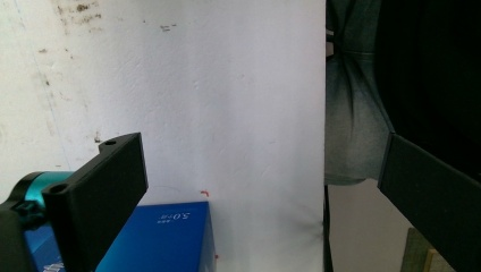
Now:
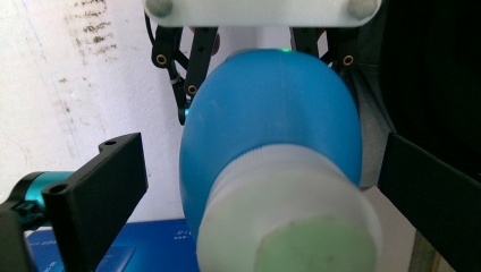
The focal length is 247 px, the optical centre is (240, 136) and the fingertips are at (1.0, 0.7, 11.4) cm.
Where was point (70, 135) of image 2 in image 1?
[50, 111]
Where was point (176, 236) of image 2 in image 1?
[159, 220]
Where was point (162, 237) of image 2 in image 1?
[145, 221]
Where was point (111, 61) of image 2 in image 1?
[96, 32]
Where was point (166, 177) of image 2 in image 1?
[151, 159]
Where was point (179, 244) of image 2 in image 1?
[163, 227]
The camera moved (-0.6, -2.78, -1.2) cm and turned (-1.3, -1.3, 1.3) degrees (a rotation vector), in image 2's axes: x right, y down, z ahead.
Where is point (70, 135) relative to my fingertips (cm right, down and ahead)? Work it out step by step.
Same point in image 1: (50, 111)
Lens distortion: small
Corrected for the turn = (50, 111) rotated by (1.3, 1.3, -1.3) degrees = (58, 110)
Disparity in y = 110 - 135 = -25 px
Pixels from centre = 110 - 136 = -26 px
Depth = (focal length · move down - pixels from centre · move ahead) / disparity = (247 · (-2.78) - (-26) · (-1.2)) / (-25) = (-686.66 - 31.2) / (-25) = -717.86 / (-25) = 28.7 cm
Right of the camera = (x - centre x) · depth / focal length = (70 - 240) · 28.7 / 247 = -19.8 cm
Down from the camera = (y - centre y) · depth / focal length = (135 - 136) · 28.7 / 247 = -0.1 cm
From the fingertips = (right, down, depth) - fingertips = (-19.8, -0.1, 28.7) - (1.0, 0.7, 11.4) = (-20.8, -0.8, 17.3) cm
Between the fingers? no
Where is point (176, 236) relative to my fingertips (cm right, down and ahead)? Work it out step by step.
Same point in image 1: (159, 220)
Lens distortion: small
Corrected for the turn = (159, 220) rotated by (1.3, 1.3, -1.3) degrees = (168, 215)
Disparity in y = 215 - 236 = -21 px
Pixels from centre = 215 - 136 = 79 px
Depth = (focal length · move down - pixels from centre · move ahead) / disparity = (247 · (-2.78) - 79 · (-1.2)) / (-21) = (-686.66 - (-94.8)) / (-21) = -591.86 / (-21) = 28.2 cm
Right of the camera = (x - centre x) · depth / focal length = (176 - 240) · 28.2 / 247 = -7.3 cm
Down from the camera = (y - centre y) · depth / focal length = (236 - 136) · 28.2 / 247 = 11.4 cm
From the fingertips = (right, down, depth) - fingertips = (-7.3, 11.4, 28.2) - (1.0, 0.7, 11.4) = (-8.3, 10.7, 16.8) cm
Between the fingers? no
